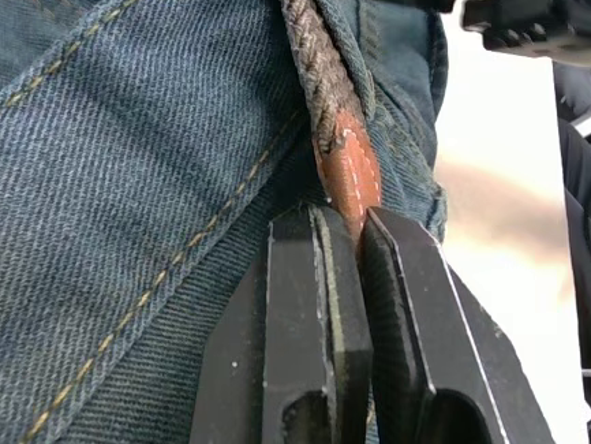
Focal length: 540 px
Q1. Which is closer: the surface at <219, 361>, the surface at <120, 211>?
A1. the surface at <219, 361>

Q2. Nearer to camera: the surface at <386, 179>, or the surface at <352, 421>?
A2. the surface at <352, 421>

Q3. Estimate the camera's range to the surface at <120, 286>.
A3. 89 millimeters

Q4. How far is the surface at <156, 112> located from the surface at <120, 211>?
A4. 19 millimeters

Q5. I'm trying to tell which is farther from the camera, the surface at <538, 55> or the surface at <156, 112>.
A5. the surface at <538, 55>

